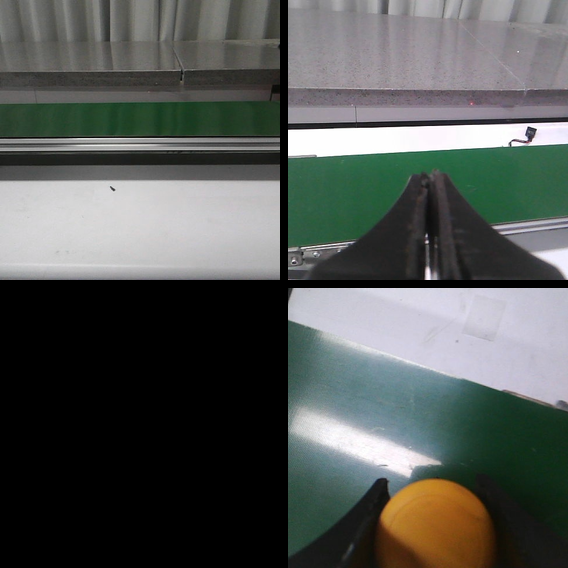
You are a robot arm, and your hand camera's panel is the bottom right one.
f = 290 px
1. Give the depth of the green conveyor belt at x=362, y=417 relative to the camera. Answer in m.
Maybe 0.18 meters.
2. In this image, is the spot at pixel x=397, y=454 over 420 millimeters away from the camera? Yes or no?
No.
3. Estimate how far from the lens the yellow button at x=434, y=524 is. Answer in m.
0.09 meters.
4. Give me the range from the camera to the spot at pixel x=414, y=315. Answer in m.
Estimated at 0.27 meters.
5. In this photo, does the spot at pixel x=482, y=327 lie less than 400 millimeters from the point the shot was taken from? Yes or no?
Yes.
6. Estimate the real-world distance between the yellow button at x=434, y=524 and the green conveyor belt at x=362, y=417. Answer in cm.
It's about 11 centimeters.
